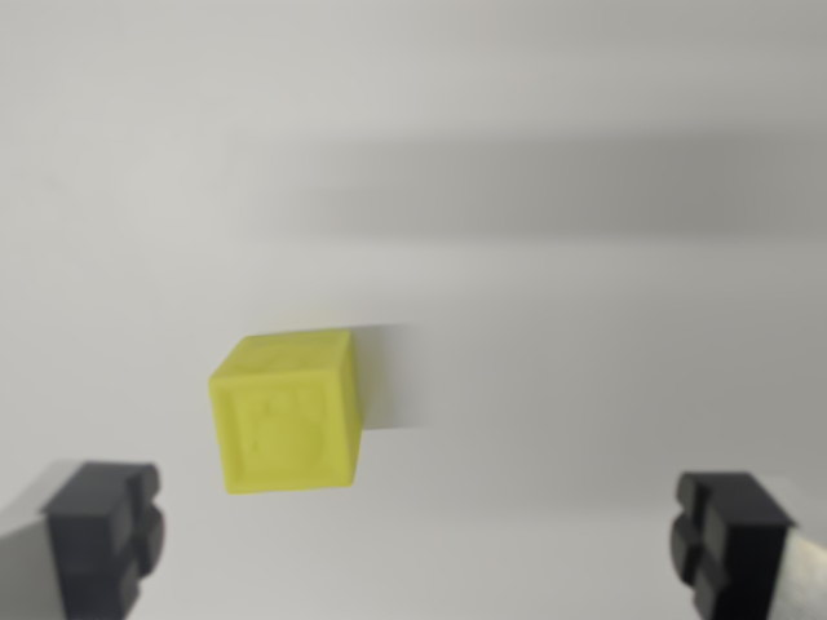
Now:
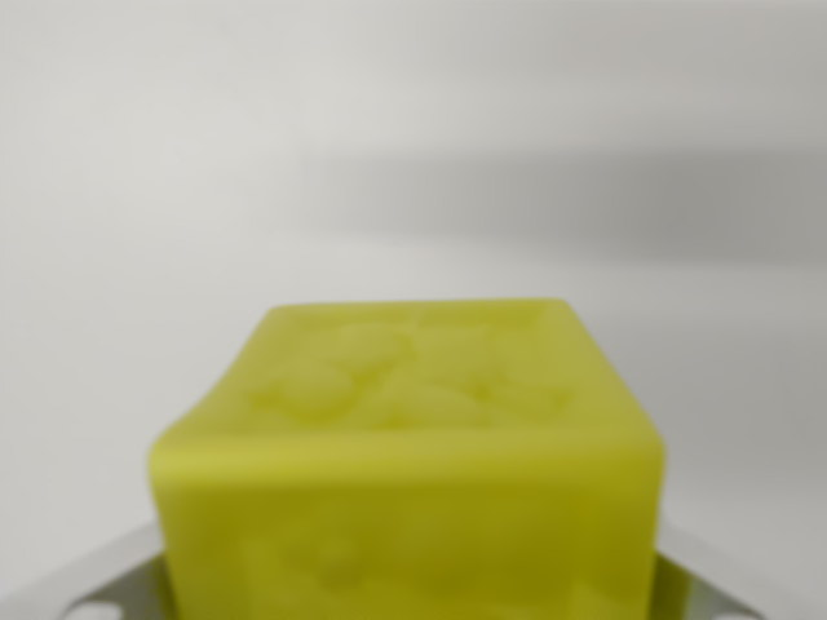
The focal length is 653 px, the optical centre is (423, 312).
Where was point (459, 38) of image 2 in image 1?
[319, 186]
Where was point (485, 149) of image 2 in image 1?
[359, 301]
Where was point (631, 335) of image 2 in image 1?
[540, 490]
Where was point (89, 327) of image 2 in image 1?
out of view
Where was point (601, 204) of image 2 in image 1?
[494, 355]
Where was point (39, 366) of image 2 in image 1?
out of view
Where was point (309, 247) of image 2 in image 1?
[171, 412]
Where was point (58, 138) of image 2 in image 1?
out of view
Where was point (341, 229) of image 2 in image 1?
[206, 391]
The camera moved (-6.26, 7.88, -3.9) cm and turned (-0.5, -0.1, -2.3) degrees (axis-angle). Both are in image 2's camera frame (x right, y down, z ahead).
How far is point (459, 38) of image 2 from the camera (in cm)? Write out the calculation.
Same point in image 1: (319, 186)
Lens distortion: small
Corrected for the turn = (319, 186) rotated by (0.5, 0.1, 2.3) degrees = (325, 176)
Shift in y = 176 − 38 = 138 px
Pixels from centre = 176 − 312 = -136 px
Depth = (focal length × move down − pixels from centre × move ahead) ÷ shift = (653 × 7.88 − (-136) × (-3.9)) ÷ 138 = (5145.64 − 530.4) ÷ 138 = 4615.24 ÷ 138 = 33.4 cm
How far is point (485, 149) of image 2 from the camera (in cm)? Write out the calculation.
Same point in image 1: (359, 301)
Lens distortion: small
Corrected for the turn = (359, 301) rotated by (0.5, 0.1, 2.3) degrees = (361, 293)
Shift in y = 293 − 149 = 144 px
Pixels from centre = 293 − 312 = -19 px
Depth = (focal length × move down − pixels from centre × move ahead) ÷ shift = (653 × 7.88 − (-19) × (-3.9)) ÷ 144 = (5145.64 − 74.1) ÷ 144 = 5071.54 ÷ 144 = 35.2 cm
